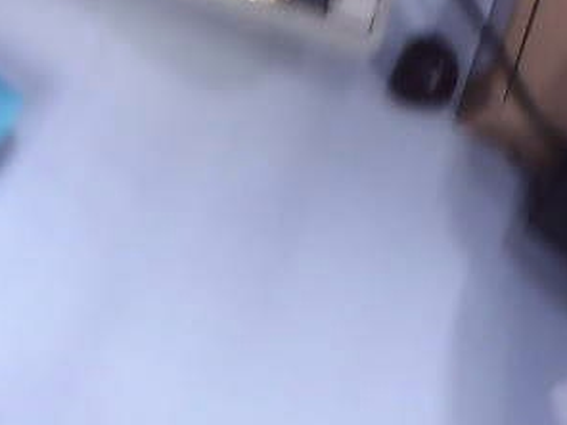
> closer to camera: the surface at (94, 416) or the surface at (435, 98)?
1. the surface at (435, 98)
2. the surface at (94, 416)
2
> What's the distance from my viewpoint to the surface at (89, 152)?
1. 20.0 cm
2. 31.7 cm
2
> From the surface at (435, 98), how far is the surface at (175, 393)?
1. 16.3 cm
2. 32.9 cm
1
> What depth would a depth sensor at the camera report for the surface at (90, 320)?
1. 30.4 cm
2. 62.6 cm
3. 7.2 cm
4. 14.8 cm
1
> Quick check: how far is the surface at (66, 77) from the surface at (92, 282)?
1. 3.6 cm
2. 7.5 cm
2
